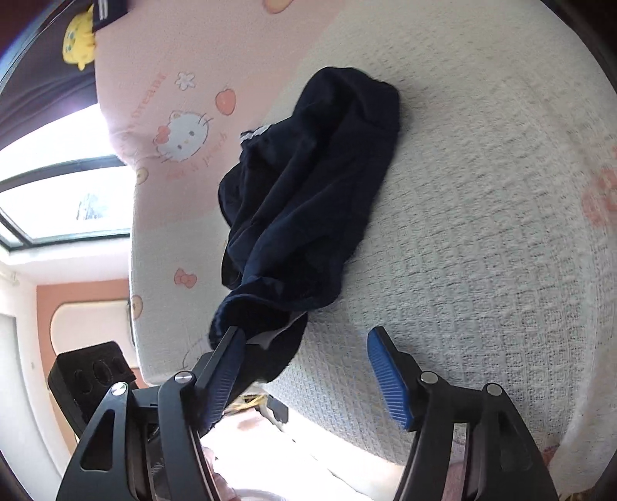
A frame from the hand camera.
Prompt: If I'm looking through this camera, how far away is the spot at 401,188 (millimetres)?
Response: 101

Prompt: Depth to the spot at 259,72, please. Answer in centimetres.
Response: 26.5

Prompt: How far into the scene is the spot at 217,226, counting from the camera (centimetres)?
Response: 47.9

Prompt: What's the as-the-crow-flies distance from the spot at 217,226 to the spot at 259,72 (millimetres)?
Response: 322

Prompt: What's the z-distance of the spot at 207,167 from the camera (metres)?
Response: 0.497

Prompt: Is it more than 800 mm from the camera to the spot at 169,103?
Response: no

